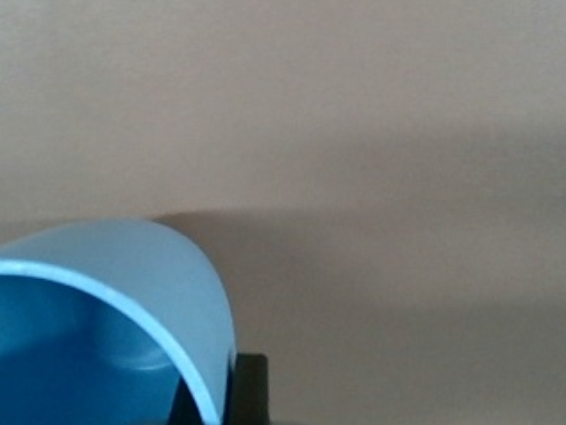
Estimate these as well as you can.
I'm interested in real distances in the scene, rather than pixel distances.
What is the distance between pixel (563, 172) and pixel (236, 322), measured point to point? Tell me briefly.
The 3D distance between pixel (563, 172) and pixel (236, 322) comes to 0.122 m.
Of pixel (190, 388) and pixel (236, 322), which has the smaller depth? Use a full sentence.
Out of pixel (190, 388) and pixel (236, 322), closest to the camera is pixel (190, 388).
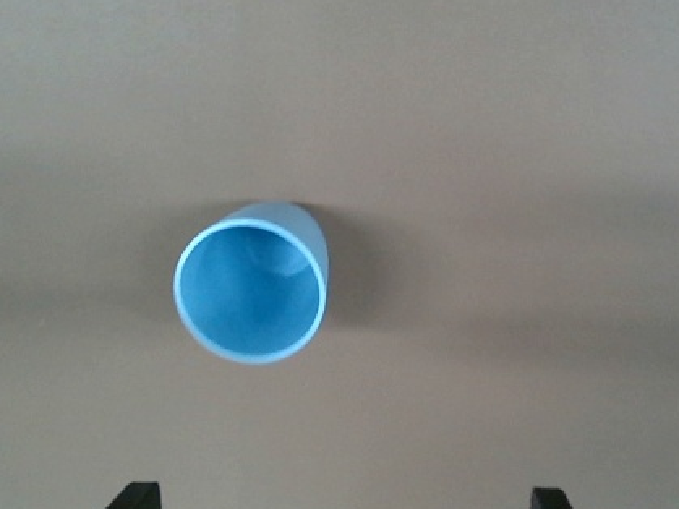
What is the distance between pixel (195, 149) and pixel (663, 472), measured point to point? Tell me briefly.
The 3D distance between pixel (195, 149) and pixel (663, 472) comes to 0.414 m.
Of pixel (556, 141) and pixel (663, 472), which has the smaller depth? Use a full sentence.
Out of pixel (556, 141) and pixel (663, 472), closest to the camera is pixel (556, 141).
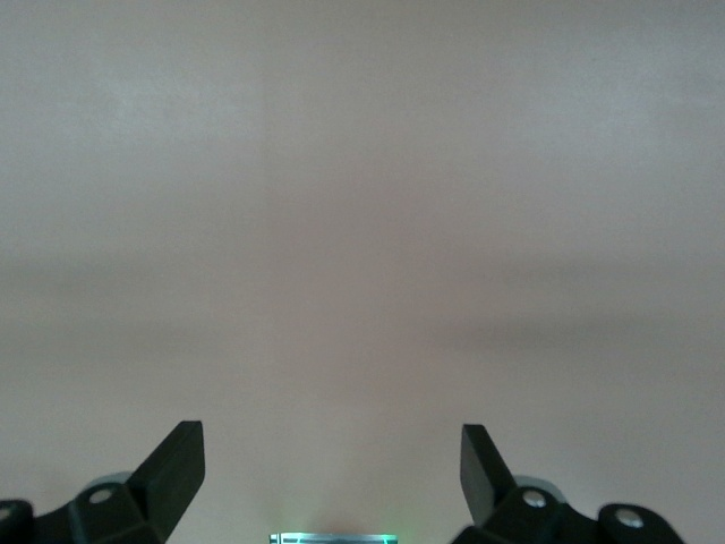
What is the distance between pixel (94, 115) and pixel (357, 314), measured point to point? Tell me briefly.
The 3D distance between pixel (94, 115) and pixel (357, 314) comes to 0.404 m.
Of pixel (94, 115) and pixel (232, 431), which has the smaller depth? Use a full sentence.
Out of pixel (94, 115) and pixel (232, 431), closest to the camera is pixel (94, 115).
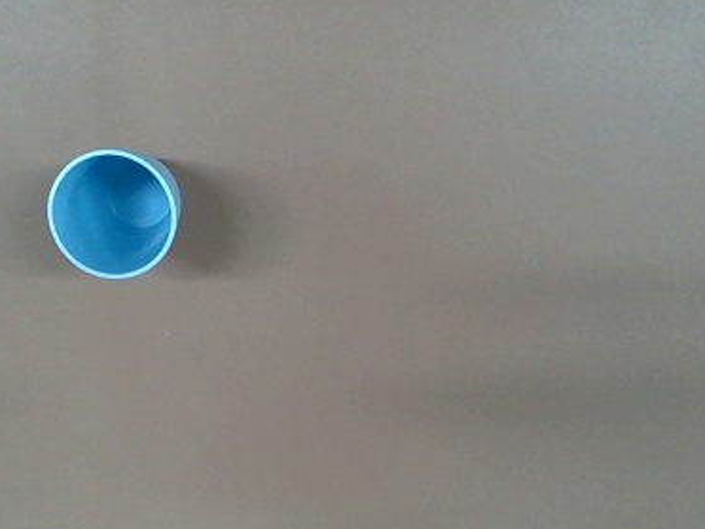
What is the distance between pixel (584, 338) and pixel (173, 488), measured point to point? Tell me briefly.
The 3D distance between pixel (584, 338) and pixel (173, 488) comes to 0.349 m.
